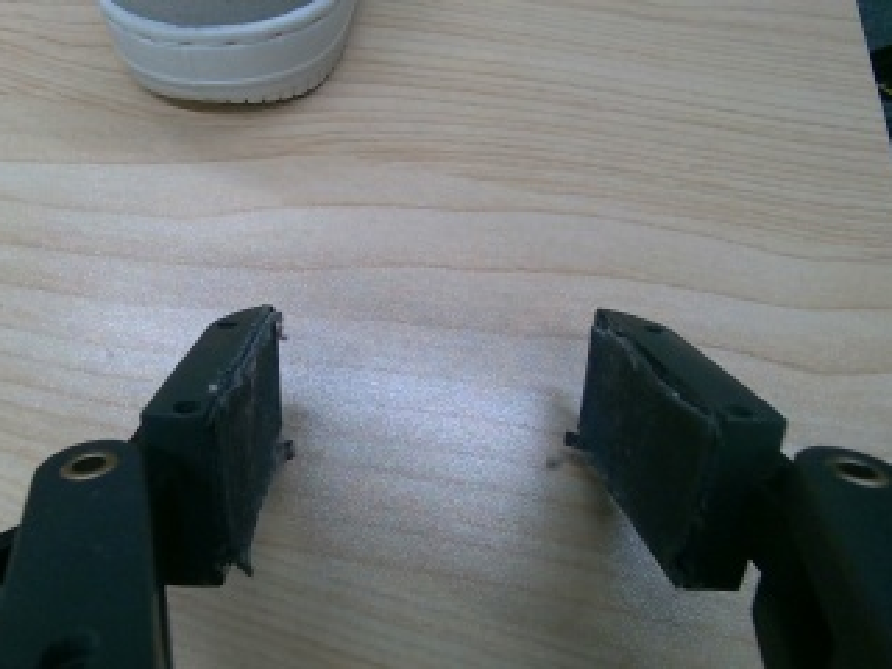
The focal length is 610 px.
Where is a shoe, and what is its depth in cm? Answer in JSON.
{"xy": [238, 51], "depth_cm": 13.0}
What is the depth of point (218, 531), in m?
0.069
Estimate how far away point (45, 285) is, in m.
0.122
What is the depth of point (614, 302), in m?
0.122
